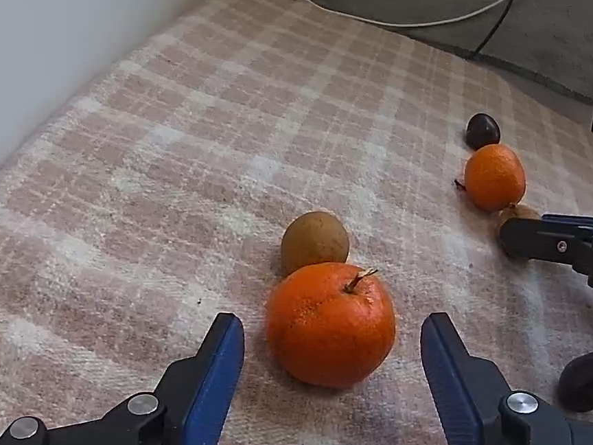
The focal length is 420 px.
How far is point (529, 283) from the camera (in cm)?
19.8
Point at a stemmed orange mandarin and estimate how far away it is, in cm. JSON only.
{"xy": [330, 333], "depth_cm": 11.5}
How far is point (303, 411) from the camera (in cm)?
12.4
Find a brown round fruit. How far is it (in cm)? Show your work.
Position in the image: (314, 242)
Edges: (280, 248), (347, 231)
Size in pixels = sqrt((347 - 280)^2 + (248 - 231)^2) = 69 px
Actual size: about 2.6 cm
Depth = focal length * actual size / size in pixels = 420 * 2.6 / 69 = 15.8 cm
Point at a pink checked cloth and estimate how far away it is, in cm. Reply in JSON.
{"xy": [176, 141], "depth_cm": 18.8}
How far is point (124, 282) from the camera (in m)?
0.133
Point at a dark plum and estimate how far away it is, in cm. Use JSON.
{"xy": [589, 380], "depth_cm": 14.4}
